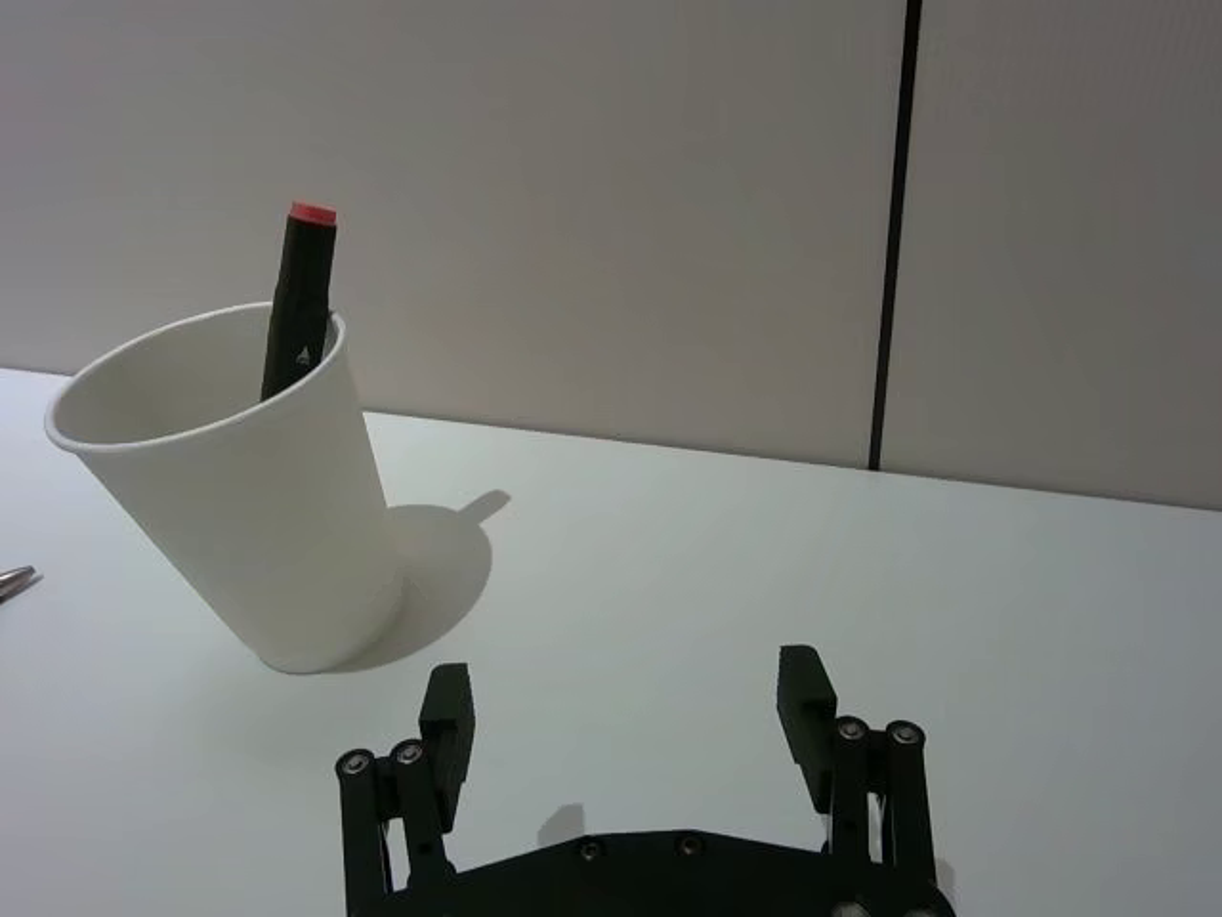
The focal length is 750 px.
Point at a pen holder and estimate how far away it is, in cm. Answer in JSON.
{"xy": [256, 495], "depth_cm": 22.6}
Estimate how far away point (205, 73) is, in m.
0.338
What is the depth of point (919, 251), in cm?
25.8
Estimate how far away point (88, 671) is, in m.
0.296
